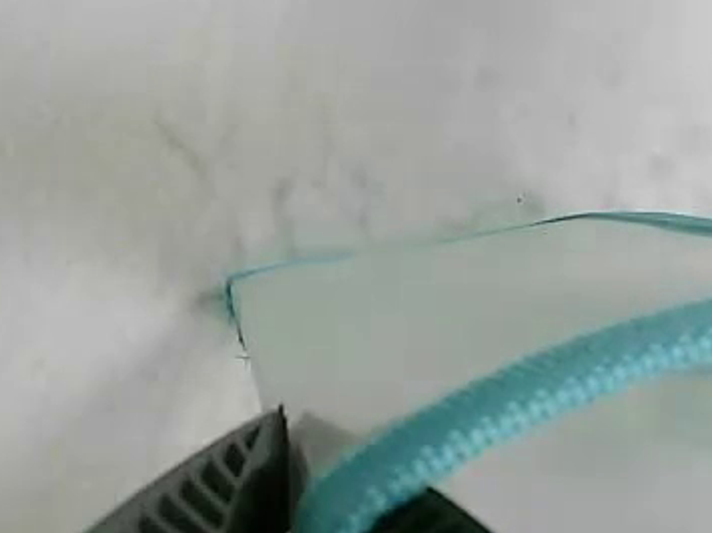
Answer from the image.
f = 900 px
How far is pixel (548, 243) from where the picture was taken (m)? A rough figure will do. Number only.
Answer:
0.29
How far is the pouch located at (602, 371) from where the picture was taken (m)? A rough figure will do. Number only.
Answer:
0.11
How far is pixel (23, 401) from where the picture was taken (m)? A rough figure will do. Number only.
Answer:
0.29
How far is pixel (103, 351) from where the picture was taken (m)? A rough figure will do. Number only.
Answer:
0.29
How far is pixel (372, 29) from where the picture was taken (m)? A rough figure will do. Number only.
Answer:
0.32
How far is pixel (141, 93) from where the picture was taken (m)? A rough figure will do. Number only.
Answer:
0.31
